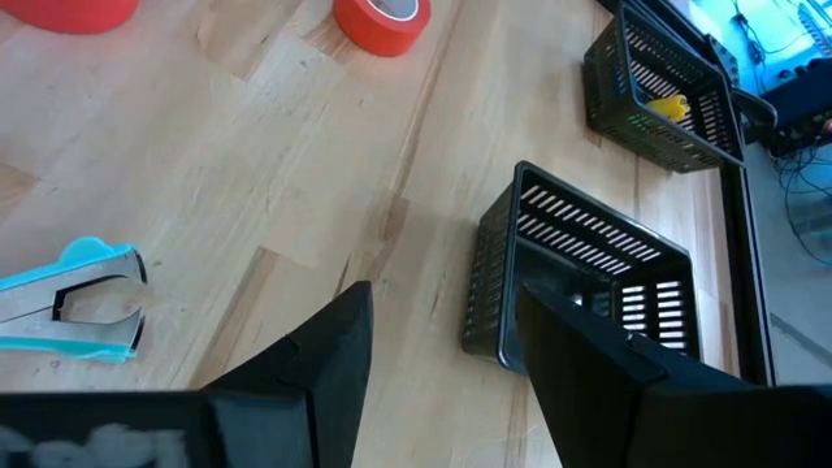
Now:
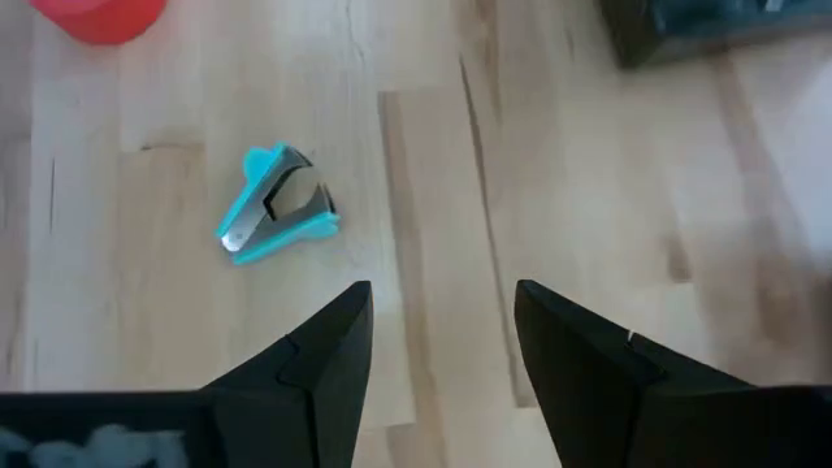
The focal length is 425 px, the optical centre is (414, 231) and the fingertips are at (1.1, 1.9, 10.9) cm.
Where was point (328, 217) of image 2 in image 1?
[122, 353]
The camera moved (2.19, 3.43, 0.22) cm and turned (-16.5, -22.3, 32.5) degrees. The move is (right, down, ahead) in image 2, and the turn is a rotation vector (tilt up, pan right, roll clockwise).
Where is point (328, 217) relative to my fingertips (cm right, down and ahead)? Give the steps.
Match in image 1: (122, 353)
Lens distortion: small
With the camera's turn undone = (122, 353) rotated by (16.5, 22.3, -32.5) degrees = (382, 294)
Shift in y = 294 − 217 = 77 px
Pixels from centre = 294 − 231 = 63 px
Depth = (focal length × move down − pixels from centre × move ahead) / shift = (425 × 3.43 − 63 × 0.22) / 77 = (1457.75 − 13.86) / 77 = 1443.89 / 77 = 18.8 cm
Right of the camera = (x − centre x) × depth / focal length = (328 − 414) × 18.8 / 425 = -3.8 cm
Down from the camera = (y − centre y) × depth / focal length = (217 − 231) × 18.8 / 425 = -0.6 cm
Offset = (right, down, depth) − fingertips = (-3.8, -0.6, 18.8) − (1.1, 1.9, 10.9) = (-4.9, -2.5, 7.9) cm
Between the fingers? no
